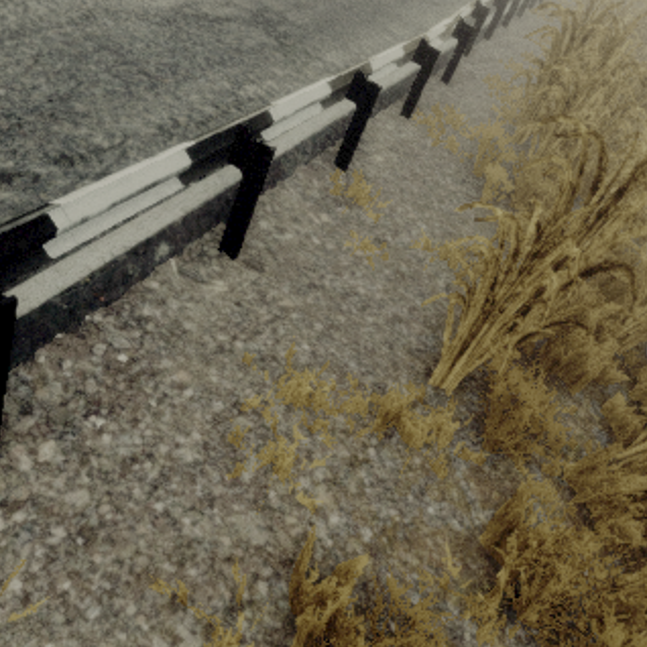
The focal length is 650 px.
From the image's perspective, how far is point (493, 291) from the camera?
398 centimetres

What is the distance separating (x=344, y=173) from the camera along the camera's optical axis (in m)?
6.00

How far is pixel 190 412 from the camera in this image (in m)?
3.57

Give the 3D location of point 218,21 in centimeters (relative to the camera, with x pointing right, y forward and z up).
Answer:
(-123, 718, 355)

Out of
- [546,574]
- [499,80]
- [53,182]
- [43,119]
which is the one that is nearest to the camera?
[546,574]

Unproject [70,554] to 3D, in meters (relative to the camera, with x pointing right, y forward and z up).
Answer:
(-1.02, 2.89, -0.91)

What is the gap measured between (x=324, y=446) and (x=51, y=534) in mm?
1394

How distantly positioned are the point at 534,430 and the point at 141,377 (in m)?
2.20

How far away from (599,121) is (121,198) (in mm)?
5674

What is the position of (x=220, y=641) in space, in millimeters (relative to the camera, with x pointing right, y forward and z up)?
(-396, 2822, -1211)

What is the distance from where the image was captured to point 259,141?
3961 millimetres

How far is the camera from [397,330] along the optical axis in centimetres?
464

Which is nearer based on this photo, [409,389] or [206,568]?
[206,568]

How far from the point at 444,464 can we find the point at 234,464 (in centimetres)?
117

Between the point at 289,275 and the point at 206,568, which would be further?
the point at 289,275

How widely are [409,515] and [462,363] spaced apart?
106 centimetres

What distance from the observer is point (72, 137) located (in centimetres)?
458

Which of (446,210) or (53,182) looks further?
(446,210)

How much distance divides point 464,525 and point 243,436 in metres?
1.28

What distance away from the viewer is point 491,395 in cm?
383

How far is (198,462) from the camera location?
338 centimetres

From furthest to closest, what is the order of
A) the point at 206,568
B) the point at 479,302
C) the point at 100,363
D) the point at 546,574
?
1. the point at 479,302
2. the point at 100,363
3. the point at 546,574
4. the point at 206,568

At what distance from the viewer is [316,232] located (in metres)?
5.16
